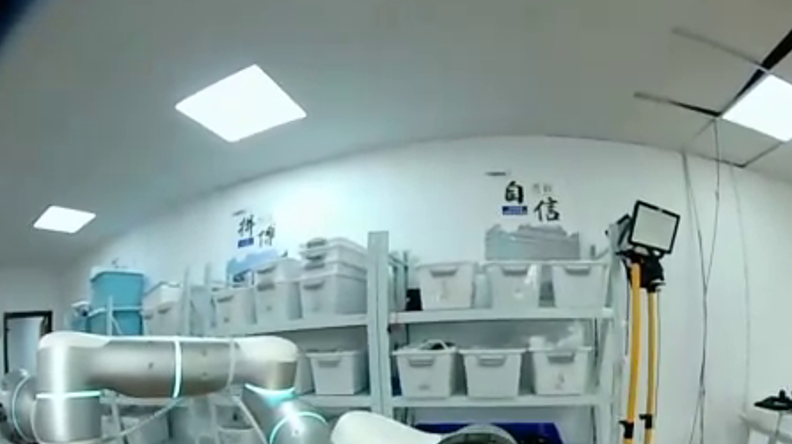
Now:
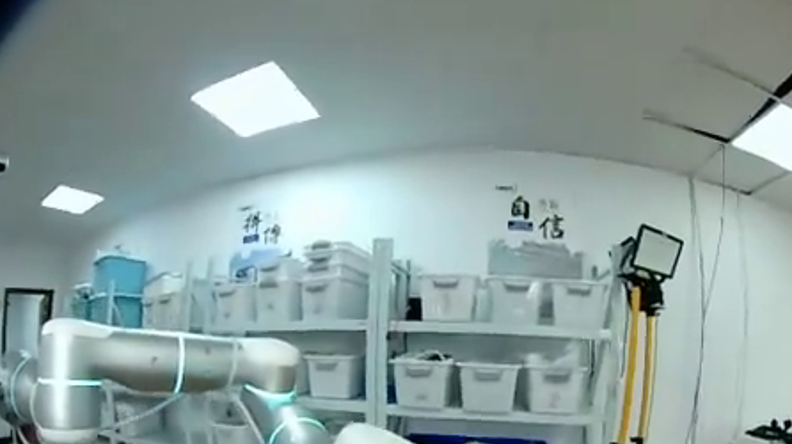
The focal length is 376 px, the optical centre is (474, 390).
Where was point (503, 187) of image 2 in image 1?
[495, 173]
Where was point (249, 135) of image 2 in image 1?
[237, 140]
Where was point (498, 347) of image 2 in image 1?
[500, 332]
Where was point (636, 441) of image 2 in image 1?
[645, 418]
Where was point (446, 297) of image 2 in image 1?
[445, 285]
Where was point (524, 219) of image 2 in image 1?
[518, 203]
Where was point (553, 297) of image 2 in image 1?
[552, 279]
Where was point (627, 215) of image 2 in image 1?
[622, 193]
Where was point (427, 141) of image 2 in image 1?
[415, 132]
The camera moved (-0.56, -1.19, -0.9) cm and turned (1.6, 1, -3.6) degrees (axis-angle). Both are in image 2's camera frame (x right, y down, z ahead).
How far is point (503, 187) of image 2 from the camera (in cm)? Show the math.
In image 1: (495, 173)
Lens distortion: too large to triangulate
Depth by eye ≈ 220.8 cm
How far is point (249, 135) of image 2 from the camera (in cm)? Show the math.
In image 1: (237, 140)
Lens distortion: too large to triangulate
Depth by eye ≈ 169.0 cm
